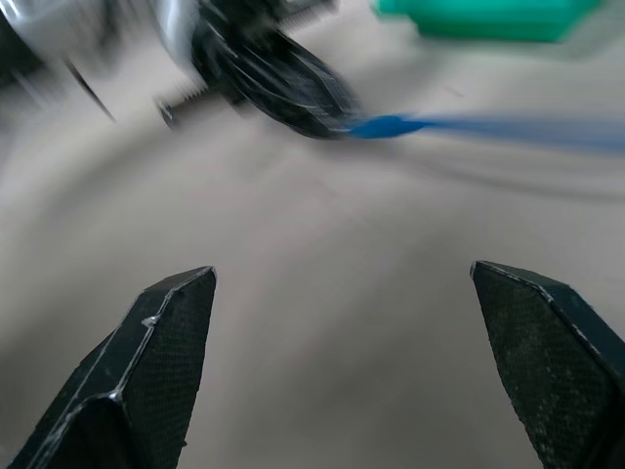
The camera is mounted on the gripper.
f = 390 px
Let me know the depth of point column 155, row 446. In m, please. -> 0.065 metres.
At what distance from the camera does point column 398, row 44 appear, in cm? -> I'd say 25.8 centimetres.
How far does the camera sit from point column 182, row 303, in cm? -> 7.8 centimetres from the camera.
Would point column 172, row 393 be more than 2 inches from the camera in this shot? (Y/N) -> Y
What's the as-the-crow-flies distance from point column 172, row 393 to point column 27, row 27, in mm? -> It's about 224 millimetres.
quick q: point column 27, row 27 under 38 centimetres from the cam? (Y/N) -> Y
